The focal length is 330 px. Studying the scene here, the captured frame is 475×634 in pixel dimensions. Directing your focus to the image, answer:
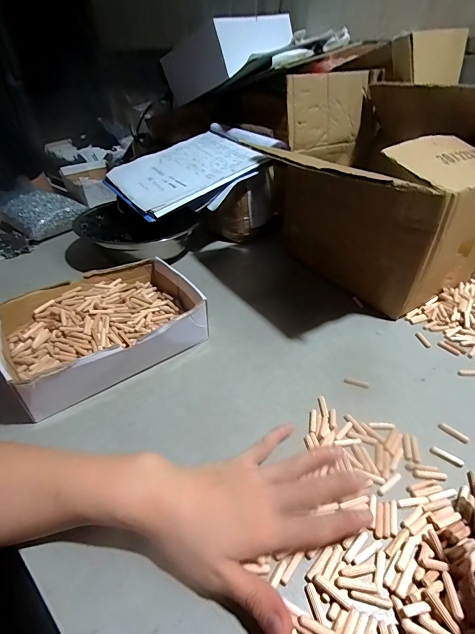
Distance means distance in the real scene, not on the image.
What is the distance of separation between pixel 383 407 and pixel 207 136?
2.245 ft

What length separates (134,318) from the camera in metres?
0.467

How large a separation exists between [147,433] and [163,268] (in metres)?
0.277

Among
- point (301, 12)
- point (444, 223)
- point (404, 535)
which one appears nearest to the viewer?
point (404, 535)

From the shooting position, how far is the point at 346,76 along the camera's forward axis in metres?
0.592

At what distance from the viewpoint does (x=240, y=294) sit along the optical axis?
0.599 meters

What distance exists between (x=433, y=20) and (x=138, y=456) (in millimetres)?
974

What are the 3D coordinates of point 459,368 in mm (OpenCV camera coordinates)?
(297, 69, 436)

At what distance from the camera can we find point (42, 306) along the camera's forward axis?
1.538ft

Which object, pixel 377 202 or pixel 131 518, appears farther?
pixel 377 202

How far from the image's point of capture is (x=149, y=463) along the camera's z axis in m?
0.272

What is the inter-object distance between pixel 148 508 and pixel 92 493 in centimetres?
4.5

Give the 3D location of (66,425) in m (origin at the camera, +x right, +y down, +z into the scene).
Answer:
(-0.189, 0.121, 0.361)

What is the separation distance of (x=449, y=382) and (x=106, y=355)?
0.423 m

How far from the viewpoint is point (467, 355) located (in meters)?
0.455

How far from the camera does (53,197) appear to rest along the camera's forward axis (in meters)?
0.783

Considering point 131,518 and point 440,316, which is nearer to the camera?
point 131,518

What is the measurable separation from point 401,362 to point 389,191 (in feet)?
0.762

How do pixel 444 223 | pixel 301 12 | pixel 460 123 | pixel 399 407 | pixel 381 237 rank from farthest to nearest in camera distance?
pixel 301 12 → pixel 460 123 → pixel 381 237 → pixel 444 223 → pixel 399 407

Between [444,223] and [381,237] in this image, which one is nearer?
[444,223]

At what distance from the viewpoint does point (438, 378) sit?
1.380 ft

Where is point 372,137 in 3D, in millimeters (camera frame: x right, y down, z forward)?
(280, -371, 674)

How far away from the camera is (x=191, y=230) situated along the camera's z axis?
24.99 inches
